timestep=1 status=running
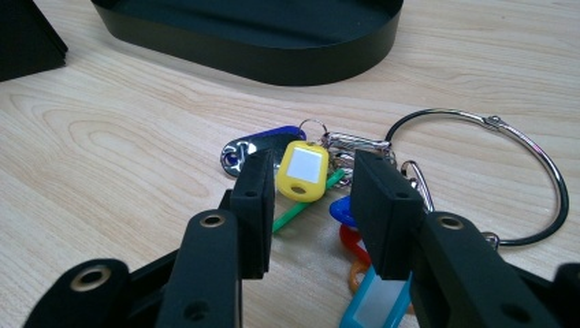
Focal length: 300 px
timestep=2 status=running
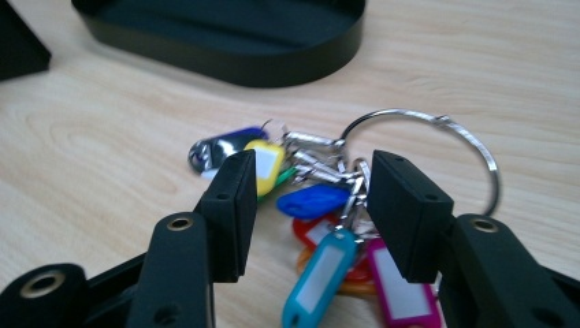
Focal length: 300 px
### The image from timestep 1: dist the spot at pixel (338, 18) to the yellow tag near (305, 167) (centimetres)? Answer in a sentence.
The distance is about 18.6 cm.

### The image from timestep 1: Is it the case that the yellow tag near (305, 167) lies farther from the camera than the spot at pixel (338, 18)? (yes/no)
No.

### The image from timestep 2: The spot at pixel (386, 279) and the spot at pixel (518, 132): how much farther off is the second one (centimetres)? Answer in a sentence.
The spot at pixel (518, 132) sits 5.9 cm further back.

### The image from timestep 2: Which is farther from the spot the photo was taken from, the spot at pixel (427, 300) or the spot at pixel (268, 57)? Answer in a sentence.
I'd go with the spot at pixel (268, 57).

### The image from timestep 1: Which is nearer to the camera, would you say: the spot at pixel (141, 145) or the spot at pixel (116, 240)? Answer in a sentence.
The spot at pixel (116, 240) is nearer the lens.

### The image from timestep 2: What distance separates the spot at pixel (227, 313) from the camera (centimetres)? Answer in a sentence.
I'd estimate 13.1 cm.

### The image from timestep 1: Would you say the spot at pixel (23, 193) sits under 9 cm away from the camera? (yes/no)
No.

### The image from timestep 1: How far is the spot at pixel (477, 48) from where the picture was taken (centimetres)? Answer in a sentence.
The depth is 22.5 cm.

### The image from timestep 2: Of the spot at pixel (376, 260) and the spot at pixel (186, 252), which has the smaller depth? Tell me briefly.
The spot at pixel (186, 252), by the look of it.

